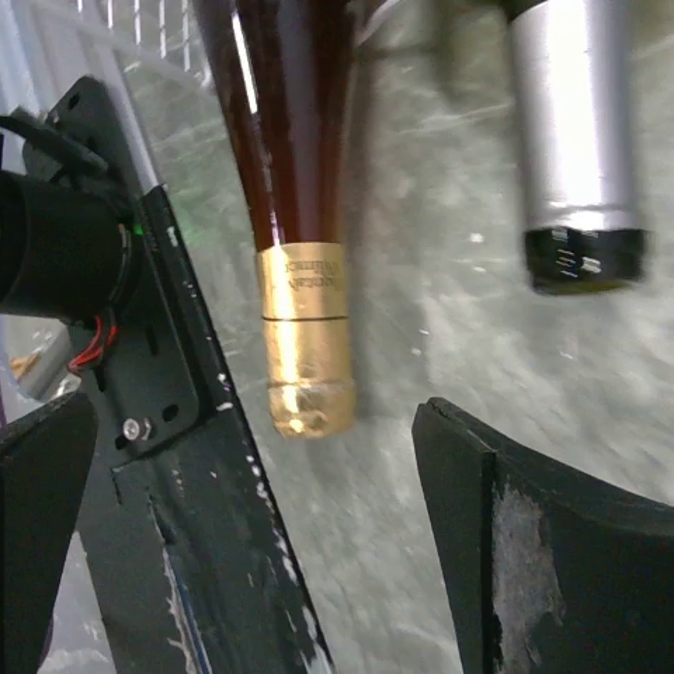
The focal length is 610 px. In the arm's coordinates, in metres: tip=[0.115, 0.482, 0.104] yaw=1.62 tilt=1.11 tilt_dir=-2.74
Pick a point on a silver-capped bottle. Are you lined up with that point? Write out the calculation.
Silver-capped bottle: pixel (570, 141)
Where the gripper would land, going straight down: (400, 411)
Error right in the picture ≈ 0.070 m
Error up in the picture ≈ 0.063 m
Picture right, in the arm's axes = (cos(yaw), sin(yaw)) = (cos(1.62), sin(1.62)) = (-0.049, 0.999)
Picture up, in the arm's axes = (-sin(yaw), cos(yaw)) = (-0.999, -0.049)
Move = error right × picture right + error up × picture up = 0.070 × (-0.049, 0.999) + 0.063 × (-0.999, -0.049) = (-0.066, 0.067) m
New position = tip + move = (0.115, 0.482) + (-0.066, 0.067) = (0.049, 0.549) m
Distance to move = √((-0.066)² + 0.067²) = 0.094 m
Lined up (within 0.02 m)? 0.094 ≥ 0.02, so no
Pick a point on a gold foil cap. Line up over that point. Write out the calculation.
Gold foil cap: pixel (308, 344)
Where the gripper would land, going straight down: (400, 411)
Error right in the picture ≈ -0.012 m
Error up in the picture ≈ 0.021 m
Picture right, in the arm's axes = (cos(yaw), sin(yaw)) = (cos(1.62), sin(1.62)) = (-0.049, 0.999)
Picture up, in the arm's axes = (-sin(yaw), cos(yaw)) = (-0.999, -0.049)
Move = error right × picture right + error up × picture up = -0.012 × (-0.049, 0.999) + 0.021 × (-0.999, -0.049) = (-0.020, -0.013) m
New position = tip + move = (0.115, 0.482) + (-0.020, -0.013) = (0.095, 0.469) m
Distance to move = √((-0.020)² + (-0.013)²) = 0.024 m
Lined up before the move (within 0.02 m)? 0.024 ≥ 0.02, so no
